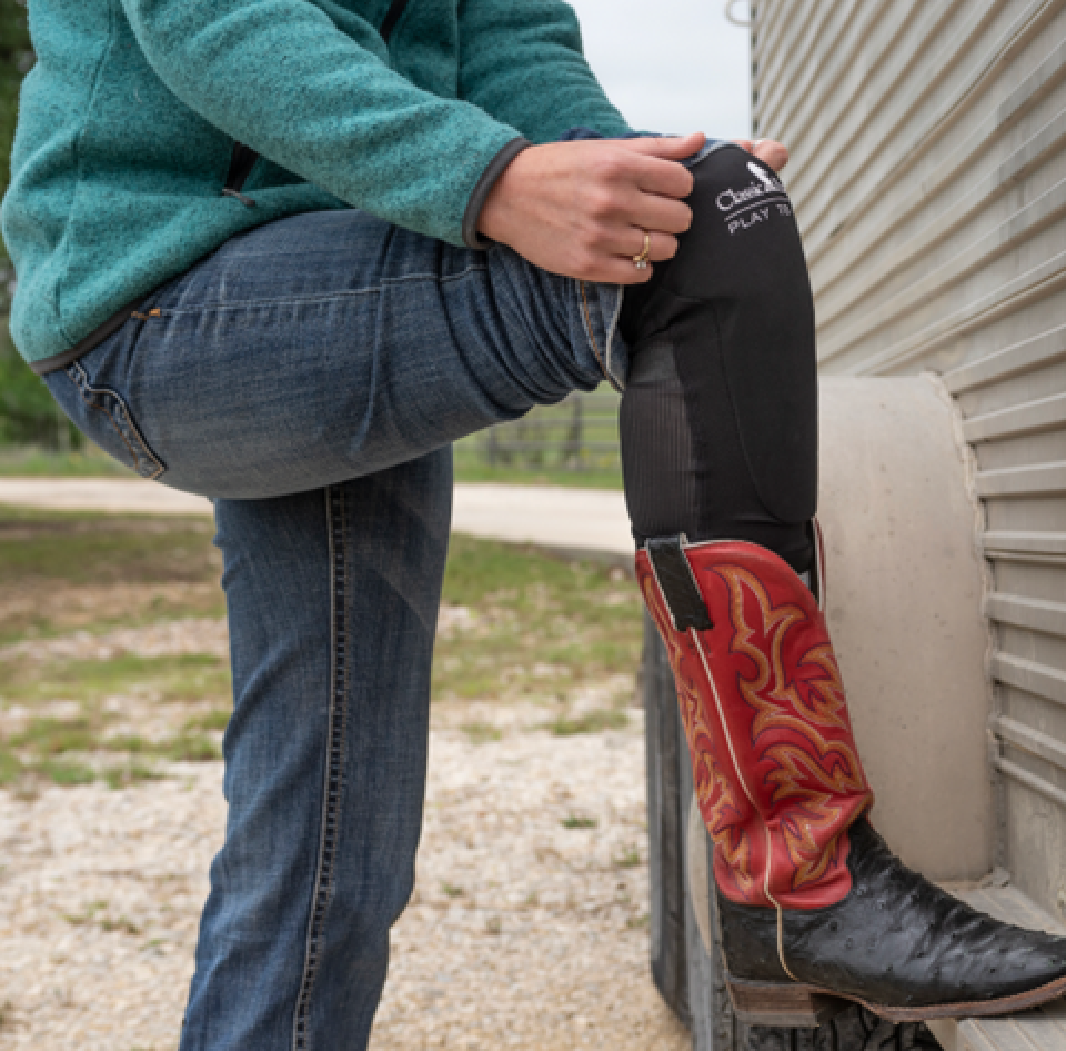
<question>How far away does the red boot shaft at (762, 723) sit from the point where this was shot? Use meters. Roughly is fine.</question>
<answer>I'd estimate 1.08 m.</answer>
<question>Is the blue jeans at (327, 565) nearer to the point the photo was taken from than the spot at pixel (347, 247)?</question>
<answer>nope</answer>
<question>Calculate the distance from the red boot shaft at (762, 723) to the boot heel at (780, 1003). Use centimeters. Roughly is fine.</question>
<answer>19 cm</answer>
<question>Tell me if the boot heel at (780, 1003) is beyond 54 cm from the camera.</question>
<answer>yep</answer>
